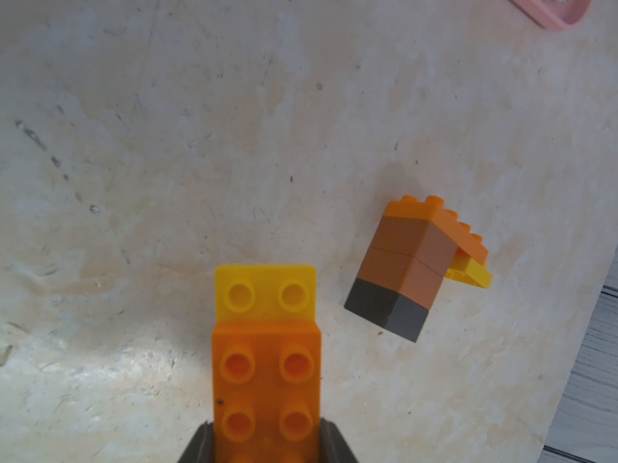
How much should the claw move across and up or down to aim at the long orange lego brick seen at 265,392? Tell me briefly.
1 mm to the left and 24 mm up, roughly.

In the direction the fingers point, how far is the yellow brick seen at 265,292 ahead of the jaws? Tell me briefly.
7 mm.

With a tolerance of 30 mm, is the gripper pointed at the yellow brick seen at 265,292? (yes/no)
No

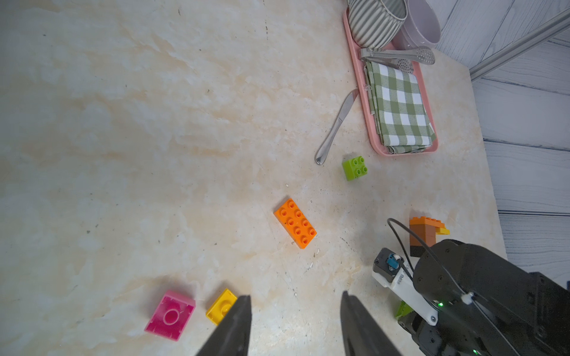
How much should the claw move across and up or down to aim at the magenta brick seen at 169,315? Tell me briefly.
119 mm to the left and 102 mm down, roughly.

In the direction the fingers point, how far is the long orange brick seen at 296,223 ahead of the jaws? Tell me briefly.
166 mm.

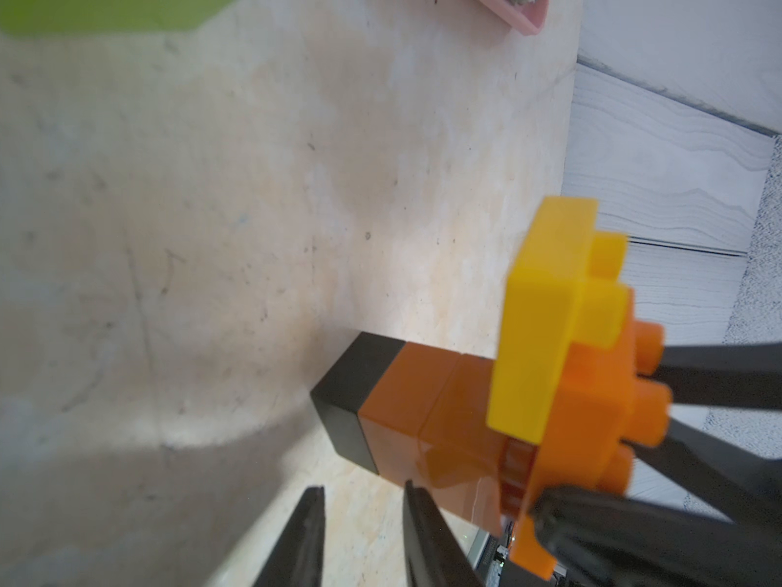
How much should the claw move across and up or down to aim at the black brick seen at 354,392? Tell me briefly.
1 mm to the left and 24 mm up, roughly.

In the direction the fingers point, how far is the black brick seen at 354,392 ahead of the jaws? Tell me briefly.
15 mm.

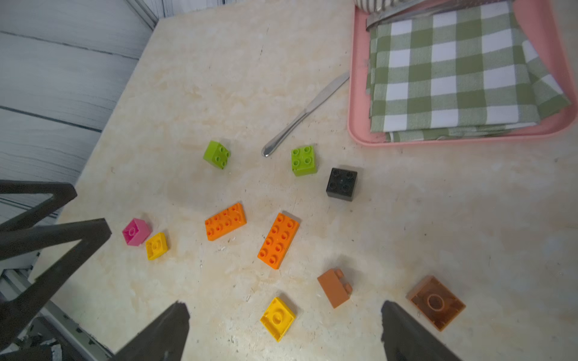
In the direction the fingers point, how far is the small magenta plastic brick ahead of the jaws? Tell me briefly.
213 mm.

